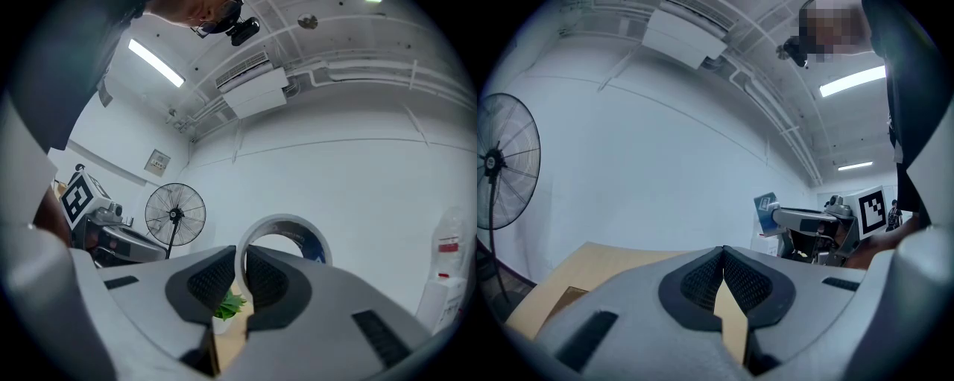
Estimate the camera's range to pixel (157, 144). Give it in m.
2.2m
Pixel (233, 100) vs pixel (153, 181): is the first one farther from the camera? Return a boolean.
false
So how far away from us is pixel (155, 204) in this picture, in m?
1.2m
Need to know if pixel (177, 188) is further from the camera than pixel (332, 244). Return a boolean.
true
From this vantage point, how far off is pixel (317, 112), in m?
1.2m
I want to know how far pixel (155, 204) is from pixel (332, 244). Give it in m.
1.8m
